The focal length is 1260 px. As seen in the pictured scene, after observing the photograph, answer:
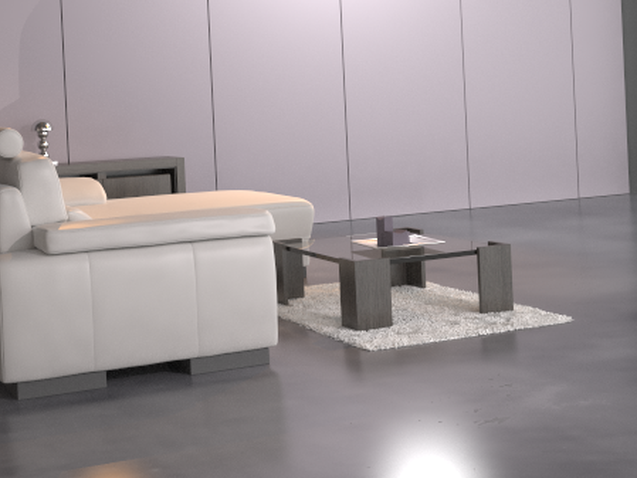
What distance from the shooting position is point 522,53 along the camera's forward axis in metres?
9.60

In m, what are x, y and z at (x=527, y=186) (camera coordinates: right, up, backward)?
(1.62, 0.41, -9.71)

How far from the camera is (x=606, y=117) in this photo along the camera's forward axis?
995 cm

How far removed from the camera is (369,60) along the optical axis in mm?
9088

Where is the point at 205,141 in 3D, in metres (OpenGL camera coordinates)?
(-0.78, 0.67, -8.66)

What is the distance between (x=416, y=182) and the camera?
9.33m

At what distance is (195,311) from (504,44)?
583cm

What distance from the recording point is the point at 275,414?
374 centimetres

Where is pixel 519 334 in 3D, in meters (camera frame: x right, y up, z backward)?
(0.75, -0.35, -4.70)

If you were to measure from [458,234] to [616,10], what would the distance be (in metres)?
3.09

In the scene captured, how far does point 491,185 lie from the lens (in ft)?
31.5

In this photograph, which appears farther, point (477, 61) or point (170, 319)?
point (477, 61)

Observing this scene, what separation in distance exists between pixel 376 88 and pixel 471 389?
5462 mm

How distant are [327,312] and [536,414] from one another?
1.88 metres

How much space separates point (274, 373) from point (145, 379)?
1.42 feet

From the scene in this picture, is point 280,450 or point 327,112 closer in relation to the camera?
point 280,450

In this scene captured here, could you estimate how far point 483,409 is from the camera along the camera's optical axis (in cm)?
366

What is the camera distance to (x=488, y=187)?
9.58 meters

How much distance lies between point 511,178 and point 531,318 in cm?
484

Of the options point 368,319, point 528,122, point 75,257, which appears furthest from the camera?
point 528,122

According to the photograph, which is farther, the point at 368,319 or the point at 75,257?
the point at 368,319

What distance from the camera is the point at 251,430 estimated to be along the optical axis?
11.8ft

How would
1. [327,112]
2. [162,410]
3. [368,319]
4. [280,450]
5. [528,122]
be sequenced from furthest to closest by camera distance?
[528,122]
[327,112]
[368,319]
[162,410]
[280,450]
